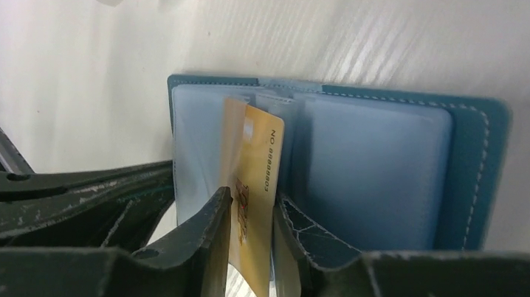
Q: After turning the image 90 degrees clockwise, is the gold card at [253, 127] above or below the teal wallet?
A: above
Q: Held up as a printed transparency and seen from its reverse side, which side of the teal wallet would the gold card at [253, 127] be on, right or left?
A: right
